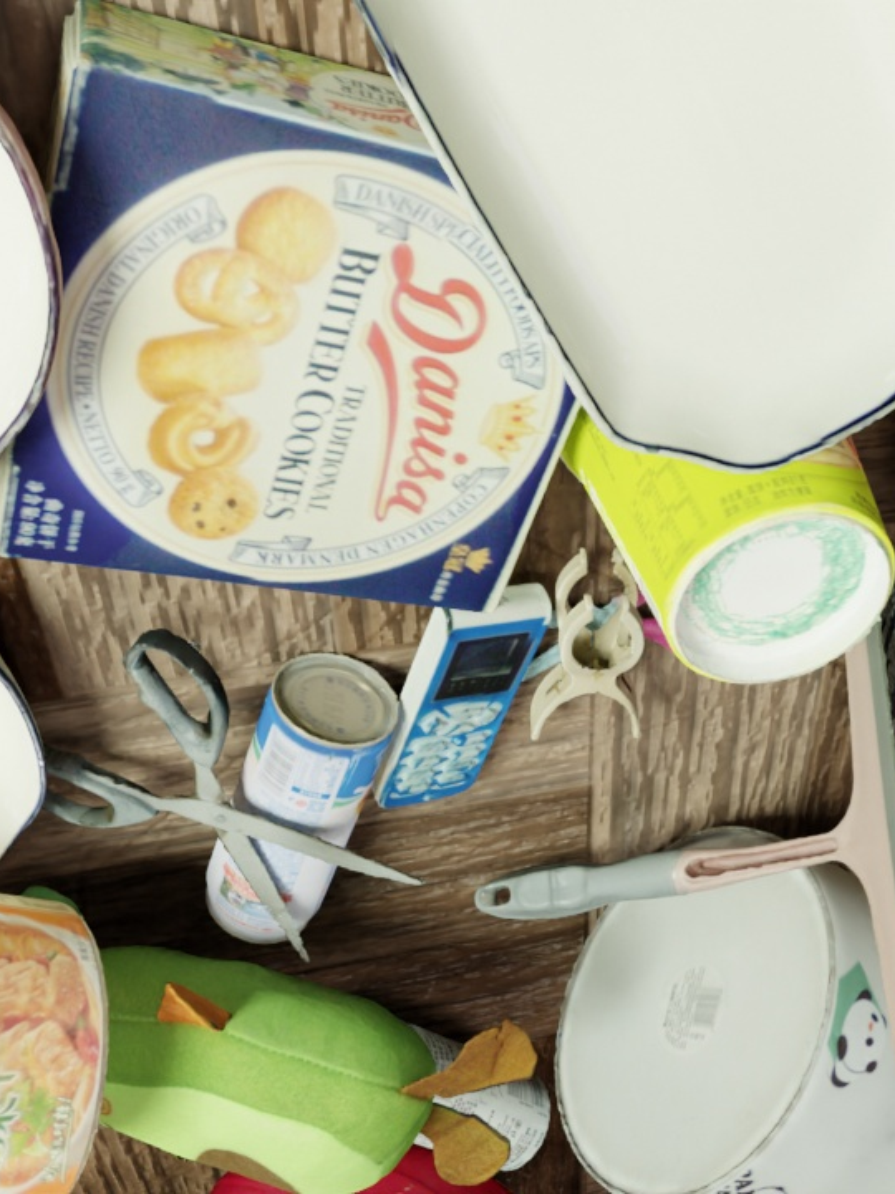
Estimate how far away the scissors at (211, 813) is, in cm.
61.5
